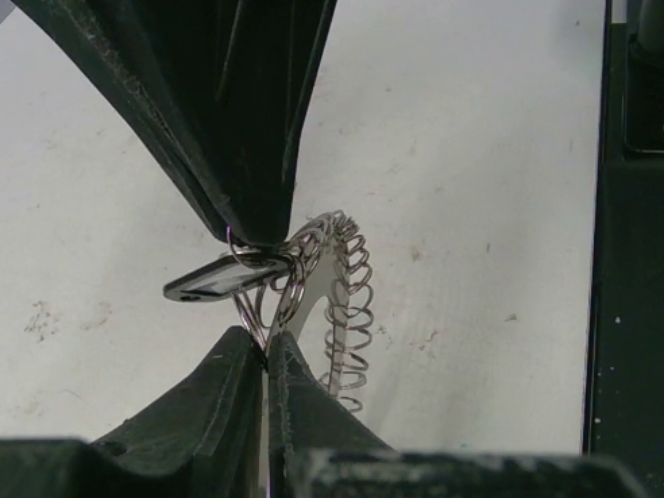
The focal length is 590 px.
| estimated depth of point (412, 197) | 39.8cm |
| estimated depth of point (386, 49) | 50.8cm |
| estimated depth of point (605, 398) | 29.1cm |
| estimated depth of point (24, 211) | 48.3cm |
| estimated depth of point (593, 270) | 33.7cm |
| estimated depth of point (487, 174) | 39.8cm |
